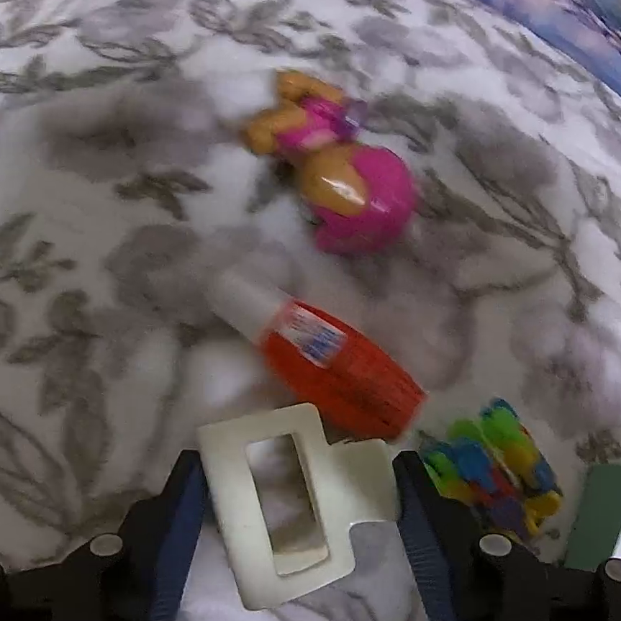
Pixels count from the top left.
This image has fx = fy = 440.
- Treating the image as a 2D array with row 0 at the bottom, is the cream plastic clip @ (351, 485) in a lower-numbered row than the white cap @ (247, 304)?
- yes
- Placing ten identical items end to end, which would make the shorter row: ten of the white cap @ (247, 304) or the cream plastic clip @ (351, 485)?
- the white cap
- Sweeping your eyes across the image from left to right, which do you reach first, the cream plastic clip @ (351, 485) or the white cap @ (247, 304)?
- the white cap
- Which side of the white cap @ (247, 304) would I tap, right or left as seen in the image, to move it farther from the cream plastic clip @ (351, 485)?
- right
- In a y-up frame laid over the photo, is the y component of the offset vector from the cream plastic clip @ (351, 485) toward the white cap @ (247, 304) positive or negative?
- positive
